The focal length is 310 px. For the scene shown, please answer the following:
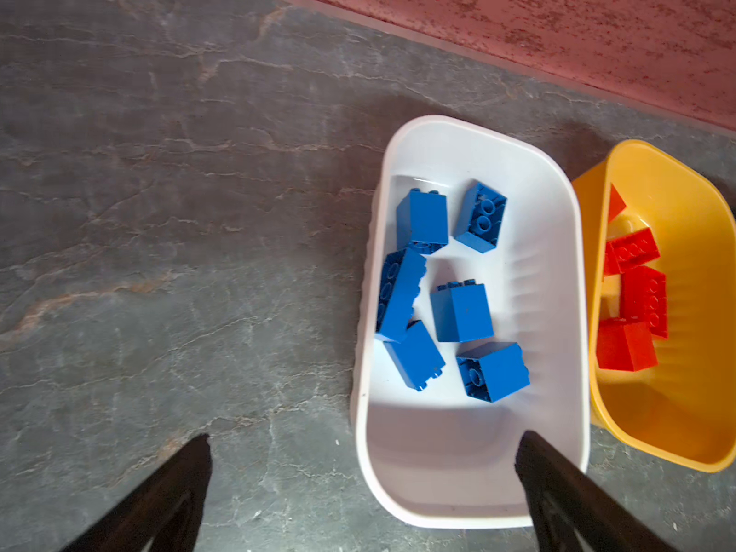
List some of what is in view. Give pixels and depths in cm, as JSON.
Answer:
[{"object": "white tub", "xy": [548, 286], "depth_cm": 25.4}]

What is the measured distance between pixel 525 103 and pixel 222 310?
14.28 inches

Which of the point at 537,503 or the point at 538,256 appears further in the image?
the point at 538,256

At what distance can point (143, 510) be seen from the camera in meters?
0.067

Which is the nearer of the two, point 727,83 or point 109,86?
point 109,86

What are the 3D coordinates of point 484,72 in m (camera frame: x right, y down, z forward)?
(0.125, -0.205, 0.333)

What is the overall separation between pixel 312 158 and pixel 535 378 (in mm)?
248

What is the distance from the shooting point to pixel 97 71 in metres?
0.225

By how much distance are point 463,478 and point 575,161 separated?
12.87 inches

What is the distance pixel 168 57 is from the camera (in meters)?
0.241

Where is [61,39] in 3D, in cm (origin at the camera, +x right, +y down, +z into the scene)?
(-22.3, -16.0, 22.1)

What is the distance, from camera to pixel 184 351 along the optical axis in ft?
0.689

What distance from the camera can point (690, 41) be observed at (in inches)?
13.57

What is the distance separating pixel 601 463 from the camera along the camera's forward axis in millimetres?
290

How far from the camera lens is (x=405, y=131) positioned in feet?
0.696

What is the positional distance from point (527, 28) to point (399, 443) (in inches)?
16.09

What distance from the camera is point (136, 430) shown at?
195mm
